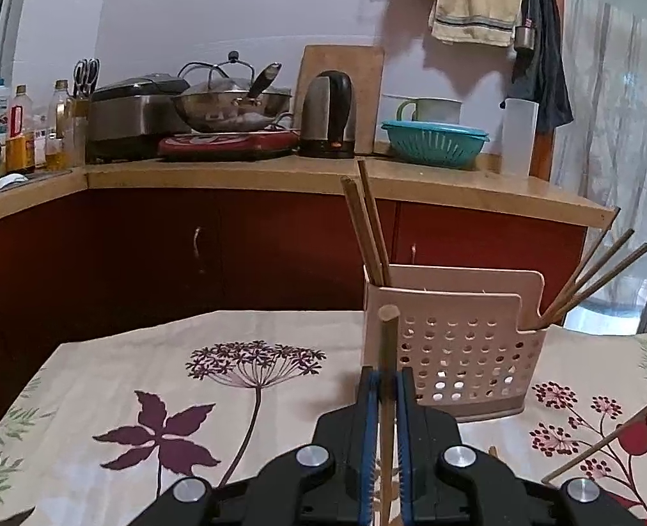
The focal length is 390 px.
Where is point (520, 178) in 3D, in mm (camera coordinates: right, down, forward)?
(496, -225, 906)

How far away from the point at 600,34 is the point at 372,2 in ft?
3.021

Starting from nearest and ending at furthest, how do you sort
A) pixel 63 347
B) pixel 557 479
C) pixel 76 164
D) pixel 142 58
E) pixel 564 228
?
pixel 557 479
pixel 63 347
pixel 564 228
pixel 76 164
pixel 142 58

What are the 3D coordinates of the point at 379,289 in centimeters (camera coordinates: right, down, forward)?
(4.6, 2.2, 32.3)

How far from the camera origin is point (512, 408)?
14.50 inches

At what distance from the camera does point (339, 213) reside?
71.9 centimetres

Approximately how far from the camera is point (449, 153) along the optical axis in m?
0.932

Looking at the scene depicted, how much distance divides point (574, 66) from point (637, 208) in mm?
638

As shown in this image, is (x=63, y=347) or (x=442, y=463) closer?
(x=442, y=463)

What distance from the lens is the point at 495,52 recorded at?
102.8 cm

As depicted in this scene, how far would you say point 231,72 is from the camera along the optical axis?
91.0 centimetres

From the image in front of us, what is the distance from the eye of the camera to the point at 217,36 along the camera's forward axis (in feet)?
3.892

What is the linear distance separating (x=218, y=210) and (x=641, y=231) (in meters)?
1.585

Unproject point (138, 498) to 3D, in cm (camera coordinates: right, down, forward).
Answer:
(-16.4, 18.9, 26.1)

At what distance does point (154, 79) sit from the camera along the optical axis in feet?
3.192

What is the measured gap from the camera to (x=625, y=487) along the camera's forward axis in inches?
9.53

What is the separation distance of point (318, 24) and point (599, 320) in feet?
5.245

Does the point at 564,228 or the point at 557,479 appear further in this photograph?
the point at 564,228

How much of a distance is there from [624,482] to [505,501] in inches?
13.97

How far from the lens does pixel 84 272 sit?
833 millimetres

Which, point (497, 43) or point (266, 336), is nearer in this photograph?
point (266, 336)

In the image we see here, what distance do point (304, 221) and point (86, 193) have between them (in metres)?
0.550

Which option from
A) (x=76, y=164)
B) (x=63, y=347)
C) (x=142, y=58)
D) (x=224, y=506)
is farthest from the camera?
(x=142, y=58)
